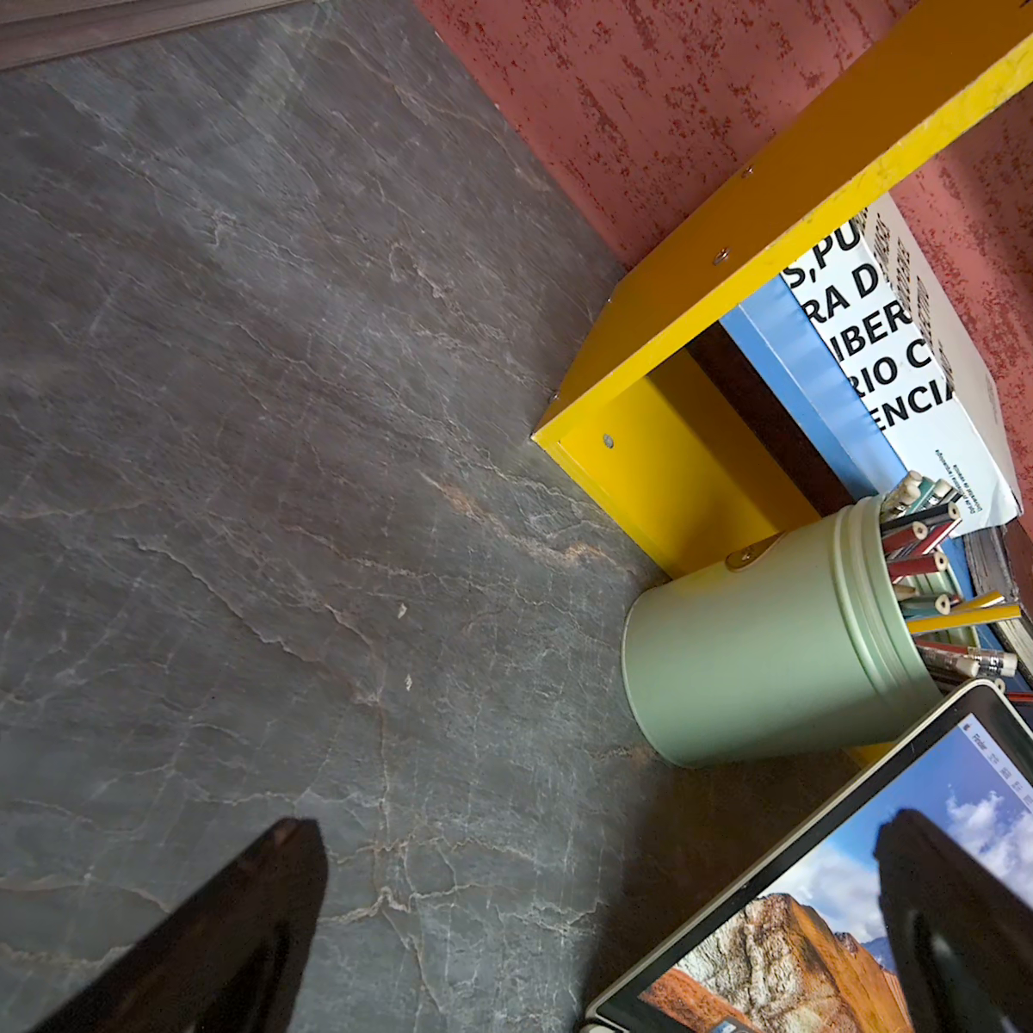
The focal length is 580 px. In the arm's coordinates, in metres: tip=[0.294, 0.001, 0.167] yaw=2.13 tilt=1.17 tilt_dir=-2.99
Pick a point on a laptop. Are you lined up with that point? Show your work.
Laptop: at (779, 962)
Spot straight below the gripper: (274, 864)
Error right in the image ≈ 0.175 m
Error up in the image ≈ -0.032 m
Image right, in the arm's axes = (cos(yaw), sin(yaw)) = (cos(2.13), sin(2.13)) = (-0.531, 0.848)
Image up, in the arm's axes = (-sin(yaw), cos(yaw)) = (-0.848, -0.531)
Move = error right × image right + error up × image up = 0.175 × (-0.531, 0.848) + (-0.032) × (-0.848, -0.531) = (-0.066, 0.165) m
New position = tip + move = (0.294, 0.001) + (-0.066, 0.165) = (0.228, 0.166) m
Length of the move = √((-0.066)² + 0.165²) = 0.178 m
Lined up (within 0.02 m)? 0.178 ≥ 0.02, so no
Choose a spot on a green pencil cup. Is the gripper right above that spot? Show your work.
Green pencil cup: at (768, 651)
Spot straight below the gripper: (274, 864)
Error right in the image ≈ 0.168 m
Error up in the image ≈ 0.082 m
Image right, in the arm's axes = (cos(yaw), sin(yaw)) = (cos(2.13), sin(2.13)) = (-0.531, 0.848)
Image up, in the arm's axes = (-sin(yaw), cos(yaw)) = (-0.848, -0.531)
Move = error right × image right + error up × image up = 0.168 × (-0.531, 0.848) + 0.082 × (-0.848, -0.531) = (-0.159, 0.099) m
New position = tip + move = (0.294, 0.001) + (-0.159, 0.099) = (0.135, 0.100) m
Length of the move = √((-0.159)² + 0.099²) = 0.187 m
Lined up (within 0.02 m)? 0.187 ≥ 0.02, so no
